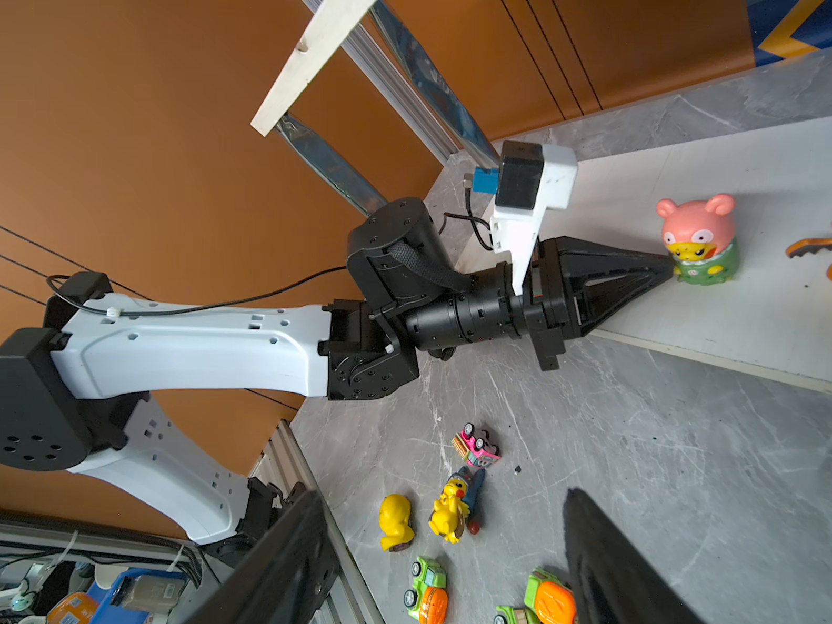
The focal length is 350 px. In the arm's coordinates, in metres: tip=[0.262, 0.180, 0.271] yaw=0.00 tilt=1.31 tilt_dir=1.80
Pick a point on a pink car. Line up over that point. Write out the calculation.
Pink car: pixel (473, 445)
Spot straight below the gripper: (686, 598)
Error right in the picture: about -0.148 m
Error up in the picture: about 0.132 m
Picture right, in the arm's axes = (cos(yaw), sin(yaw)) = (cos(0.00), sin(0.00)) = (1.000, 0.000)
Picture up, in the arm's axes = (-sin(yaw), cos(yaw)) = (0.000, 1.000)
Move = error right * picture right + error up * picture up = -0.148 * (1.000, 0.000) + 0.132 * (0.000, 1.000) = (-0.148, 0.132) m
Goal = tip + move = (0.262, 0.180) + (-0.148, 0.132) = (0.114, 0.312) m
Length of the move = sqrt((-0.148)^2 + 0.132^2) = 0.198 m
Already lined up (within 0.02 m)? 0.198 >= 0.02, so no
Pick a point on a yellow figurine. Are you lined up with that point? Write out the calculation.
Yellow figurine: pixel (396, 507)
Spot straight below the gripper: (686, 598)
Error right in the picture: about -0.265 m
Error up in the picture: about 0.097 m
Picture right, in the arm's axes = (cos(yaw), sin(yaw)) = (cos(0.00), sin(0.00)) = (1.000, 0.000)
Picture up, in the arm's axes = (-sin(yaw), cos(yaw)) = (0.000, 1.000)
Move = error right * picture right + error up * picture up = -0.265 * (1.000, 0.000) + 0.097 * (0.000, 1.000) = (-0.265, 0.097) m
Goal = tip + move = (0.262, 0.180) + (-0.265, 0.097) = (-0.003, 0.277) m
Length of the move = sqrt((-0.265)^2 + 0.097^2) = 0.282 m
Lined up (within 0.02 m)? 0.282 >= 0.02, so no
